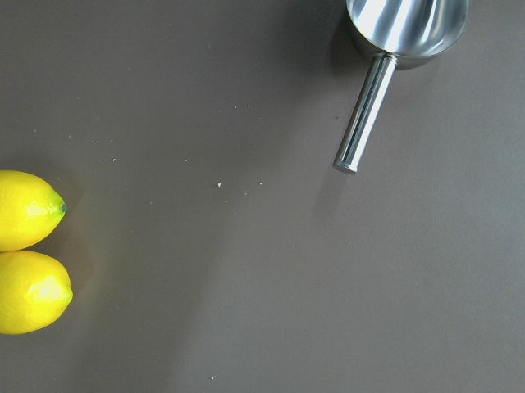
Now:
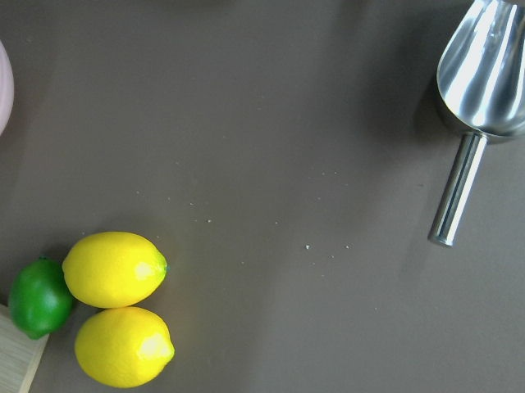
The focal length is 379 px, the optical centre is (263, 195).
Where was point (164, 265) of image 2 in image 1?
[59, 205]
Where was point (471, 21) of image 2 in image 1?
out of view
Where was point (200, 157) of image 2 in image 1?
[102, 90]
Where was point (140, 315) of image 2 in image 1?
[32, 258]
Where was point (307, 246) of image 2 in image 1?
[219, 184]
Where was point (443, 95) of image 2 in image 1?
[353, 17]
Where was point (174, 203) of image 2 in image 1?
[75, 141]
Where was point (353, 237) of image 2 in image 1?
[267, 174]
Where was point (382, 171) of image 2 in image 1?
[296, 103]
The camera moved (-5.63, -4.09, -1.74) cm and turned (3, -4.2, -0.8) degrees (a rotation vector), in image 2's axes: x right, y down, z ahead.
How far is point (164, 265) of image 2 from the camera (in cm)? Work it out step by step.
In image 1: (59, 205)
Lens distortion: small
With the camera's turn undone = (59, 205) rotated by (-3, 4.2, 0.8) degrees = (93, 222)
Shift in x = 93 - 164 = -71 px
Pixels from centre = 93 - 263 = -170 px
Depth = (focal length * move right - pixels from centre * move ahead) / shift = (379 * (-5.63) - (-170) * (-1.74)) / (-71) = (-2133.77 - 295.8) / (-71) = -2429.57 / (-71) = 34.2 cm
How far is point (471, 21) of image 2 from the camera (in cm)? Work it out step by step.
In image 1: out of view, so can't triangulate
Estimated depth ≈ 32.8 cm
